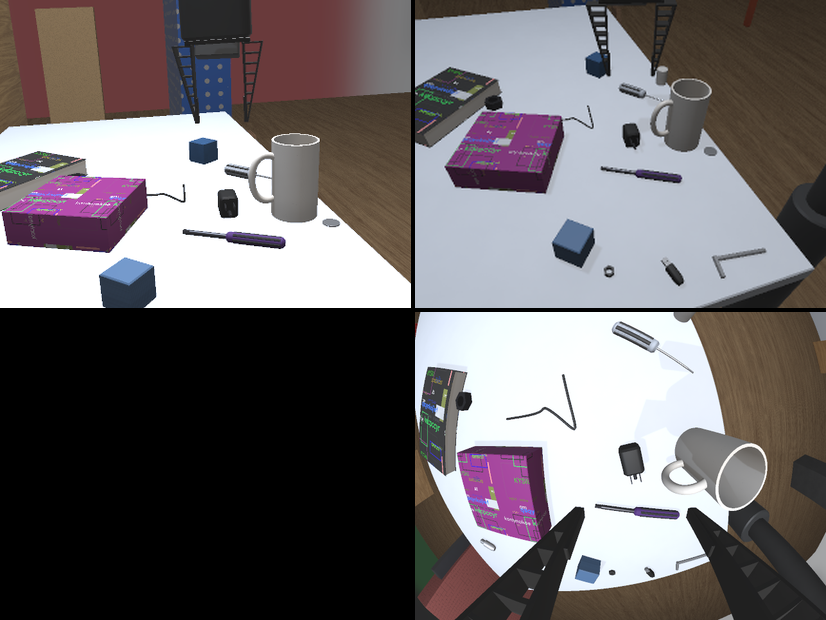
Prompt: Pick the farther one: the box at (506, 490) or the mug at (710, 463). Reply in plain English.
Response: The box, by depth.

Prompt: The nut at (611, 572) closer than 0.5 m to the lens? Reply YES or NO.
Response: YES.

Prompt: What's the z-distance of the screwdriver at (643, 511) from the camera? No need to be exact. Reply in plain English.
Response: Its depth is about 0.25 m.

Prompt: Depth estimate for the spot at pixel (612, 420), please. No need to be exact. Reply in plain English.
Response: About 0.22 m.

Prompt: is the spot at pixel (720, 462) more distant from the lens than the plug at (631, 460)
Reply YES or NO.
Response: NO.

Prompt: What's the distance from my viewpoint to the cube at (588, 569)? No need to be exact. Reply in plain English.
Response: Around 0.27 m.

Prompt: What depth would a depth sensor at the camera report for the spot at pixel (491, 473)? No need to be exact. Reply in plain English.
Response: Approximately 0.19 m.

